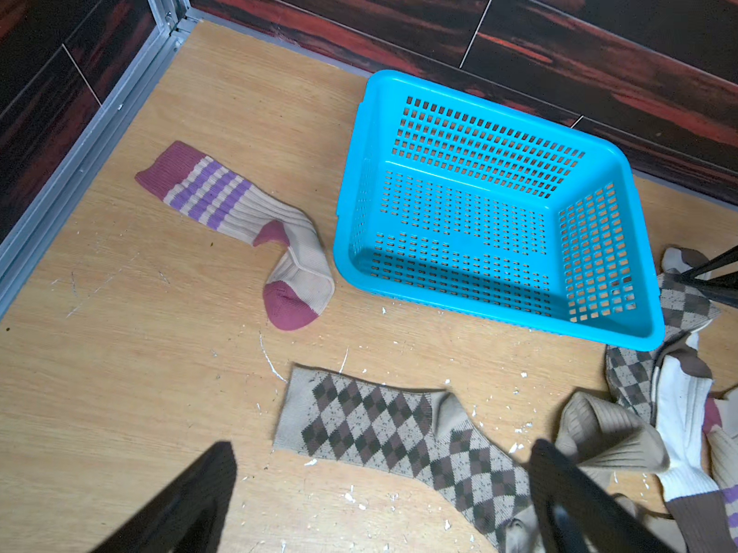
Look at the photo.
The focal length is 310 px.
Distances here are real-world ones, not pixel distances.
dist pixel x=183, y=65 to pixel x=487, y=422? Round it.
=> Roughly 60 cm
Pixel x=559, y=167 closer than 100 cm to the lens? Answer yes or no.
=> Yes
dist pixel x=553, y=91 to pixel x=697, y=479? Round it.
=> Roughly 53 cm
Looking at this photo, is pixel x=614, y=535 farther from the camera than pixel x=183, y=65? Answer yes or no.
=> No
